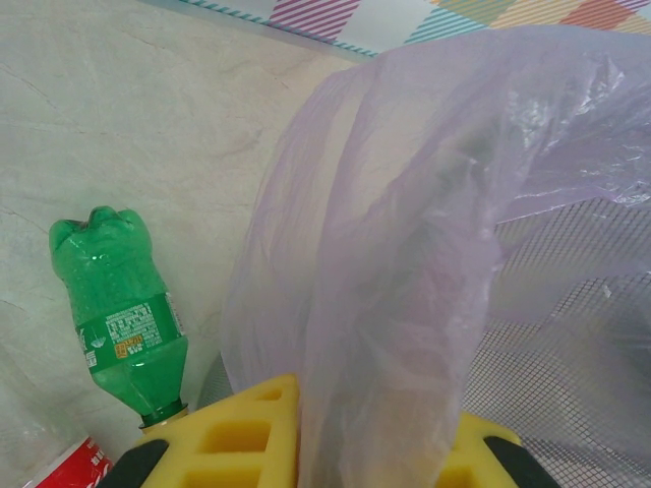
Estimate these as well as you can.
How far off is the spot at (x=163, y=343) from whoever took this picture? Tell me briefly.
Answer: Maybe 25.4 cm.
Is the spot at (x=640, y=346) more than 9 cm from where the picture was taken? Return a boolean.
Answer: true
Which of the spot at (x=22, y=284) and the spot at (x=233, y=239) is at the greater distance from the camera? Tell me briefly.
Answer: That would be the spot at (x=233, y=239).
distance the spot at (x=108, y=44) and the spot at (x=640, y=346)
Tell me briefly.
Answer: Just about 44.9 cm.
Estimate the distance from the camera to the spot at (x=64, y=108). Tell me briefly.
Answer: That's 31.3 cm.
What's the distance between the spot at (x=64, y=108) and the spot at (x=163, y=343)? Tell me briefly.
Answer: Looks like 20.8 cm.
How much is the distance from the spot at (x=233, y=239) to the spot at (x=22, y=284)? Tell me briefly.
Answer: It's about 15.4 cm.
